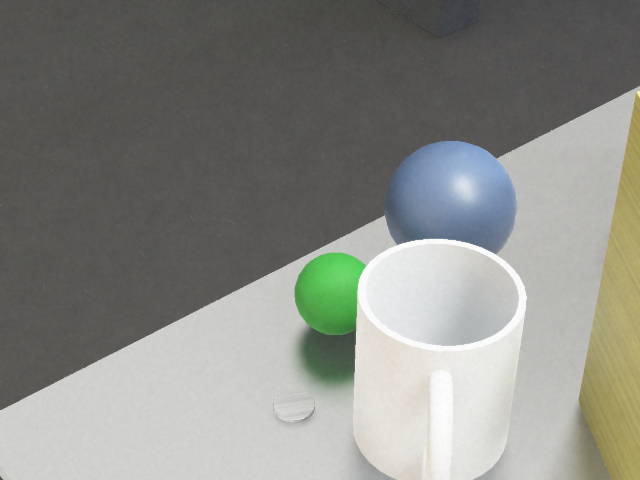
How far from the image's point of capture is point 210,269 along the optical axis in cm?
196.1

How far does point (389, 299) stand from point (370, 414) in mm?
53

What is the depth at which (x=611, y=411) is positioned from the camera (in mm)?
583

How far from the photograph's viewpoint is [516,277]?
0.570 meters

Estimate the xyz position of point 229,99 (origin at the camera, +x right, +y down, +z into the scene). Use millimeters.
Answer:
(-154, -238, 2301)

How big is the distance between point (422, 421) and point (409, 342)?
0.042 meters

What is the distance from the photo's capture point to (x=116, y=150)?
7.167ft

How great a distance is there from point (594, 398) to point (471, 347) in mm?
96

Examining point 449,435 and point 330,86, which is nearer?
point 449,435

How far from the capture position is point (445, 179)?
0.654 m

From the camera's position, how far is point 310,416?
2.028ft

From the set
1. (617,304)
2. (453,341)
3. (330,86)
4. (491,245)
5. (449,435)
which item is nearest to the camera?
(449,435)

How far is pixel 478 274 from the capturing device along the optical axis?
59.0cm

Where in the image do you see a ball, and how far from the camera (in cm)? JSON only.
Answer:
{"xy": [329, 292], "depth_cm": 63.4}

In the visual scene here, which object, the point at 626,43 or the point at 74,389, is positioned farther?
the point at 626,43

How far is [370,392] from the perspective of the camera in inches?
22.51

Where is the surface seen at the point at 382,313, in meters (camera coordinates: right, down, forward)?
(0.028, 0.033, 0.600)

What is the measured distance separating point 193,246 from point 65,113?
419 millimetres
